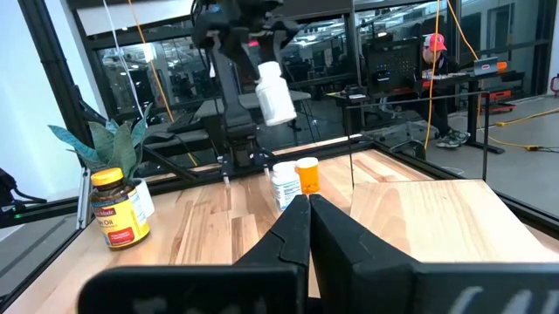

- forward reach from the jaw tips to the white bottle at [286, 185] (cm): 37.4
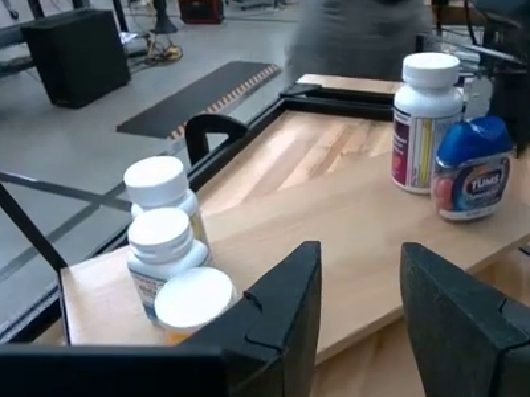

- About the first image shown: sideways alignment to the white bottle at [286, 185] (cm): 0.9 to the left
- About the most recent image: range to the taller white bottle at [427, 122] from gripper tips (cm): 29.8
